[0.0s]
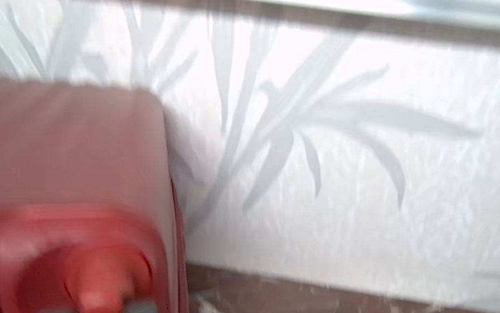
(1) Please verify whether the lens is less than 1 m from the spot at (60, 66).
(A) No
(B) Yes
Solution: B
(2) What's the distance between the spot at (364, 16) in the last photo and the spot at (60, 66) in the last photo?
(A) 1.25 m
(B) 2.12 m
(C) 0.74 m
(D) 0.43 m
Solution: D
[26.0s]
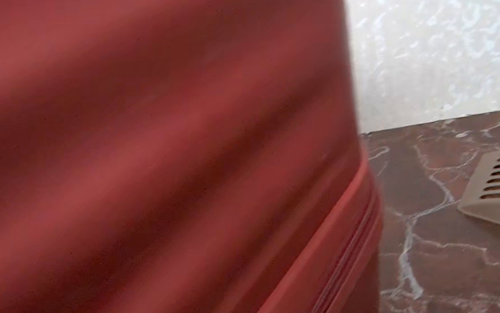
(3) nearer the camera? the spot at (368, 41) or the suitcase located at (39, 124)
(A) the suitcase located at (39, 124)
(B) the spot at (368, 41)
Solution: A
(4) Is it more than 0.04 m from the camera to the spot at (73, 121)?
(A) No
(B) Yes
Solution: B
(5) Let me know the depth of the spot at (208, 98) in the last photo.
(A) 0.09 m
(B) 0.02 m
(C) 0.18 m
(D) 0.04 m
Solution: A
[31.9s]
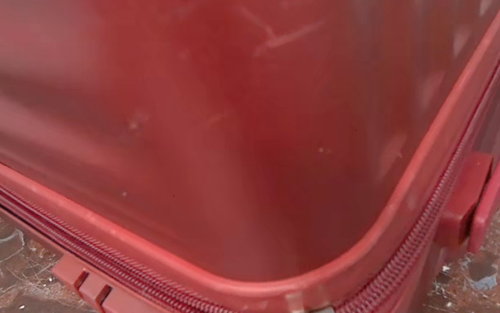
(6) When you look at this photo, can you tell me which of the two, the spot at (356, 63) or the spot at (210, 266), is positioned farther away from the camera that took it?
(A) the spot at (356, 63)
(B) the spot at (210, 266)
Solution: B
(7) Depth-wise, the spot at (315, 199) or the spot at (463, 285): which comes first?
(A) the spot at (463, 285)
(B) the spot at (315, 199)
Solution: B
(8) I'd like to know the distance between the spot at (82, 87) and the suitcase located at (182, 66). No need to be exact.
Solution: 0.02 m
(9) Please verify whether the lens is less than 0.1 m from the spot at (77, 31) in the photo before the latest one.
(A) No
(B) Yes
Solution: B
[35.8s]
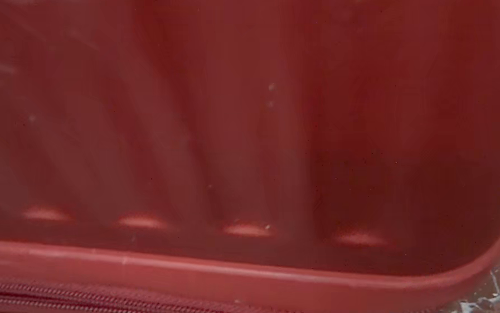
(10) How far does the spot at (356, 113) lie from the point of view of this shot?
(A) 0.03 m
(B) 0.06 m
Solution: B
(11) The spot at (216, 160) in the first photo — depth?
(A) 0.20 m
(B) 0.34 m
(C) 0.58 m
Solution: C
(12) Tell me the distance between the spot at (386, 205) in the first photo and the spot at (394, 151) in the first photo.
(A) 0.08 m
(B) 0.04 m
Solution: A
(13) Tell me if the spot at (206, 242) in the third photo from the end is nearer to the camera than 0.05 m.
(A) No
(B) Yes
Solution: A
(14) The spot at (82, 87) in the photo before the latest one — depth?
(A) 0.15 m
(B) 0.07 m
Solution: B
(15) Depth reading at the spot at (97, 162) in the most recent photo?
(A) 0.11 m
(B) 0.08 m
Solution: B
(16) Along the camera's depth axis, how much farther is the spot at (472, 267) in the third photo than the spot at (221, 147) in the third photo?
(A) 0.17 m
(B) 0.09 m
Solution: A
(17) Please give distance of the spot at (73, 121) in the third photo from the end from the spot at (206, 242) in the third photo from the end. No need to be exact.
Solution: 0.04 m
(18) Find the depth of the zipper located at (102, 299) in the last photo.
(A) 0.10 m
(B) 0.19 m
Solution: A
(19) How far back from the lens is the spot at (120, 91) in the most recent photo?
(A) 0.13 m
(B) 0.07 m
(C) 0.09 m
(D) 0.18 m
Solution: B
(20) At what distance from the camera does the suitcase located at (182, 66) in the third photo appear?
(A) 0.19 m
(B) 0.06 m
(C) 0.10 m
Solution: B
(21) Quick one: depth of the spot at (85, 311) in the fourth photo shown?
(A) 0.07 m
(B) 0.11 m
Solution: B
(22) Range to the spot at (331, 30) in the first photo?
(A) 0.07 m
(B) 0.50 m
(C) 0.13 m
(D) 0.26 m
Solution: B
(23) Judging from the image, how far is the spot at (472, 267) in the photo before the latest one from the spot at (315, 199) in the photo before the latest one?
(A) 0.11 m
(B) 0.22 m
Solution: B
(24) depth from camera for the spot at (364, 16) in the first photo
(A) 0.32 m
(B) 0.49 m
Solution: B
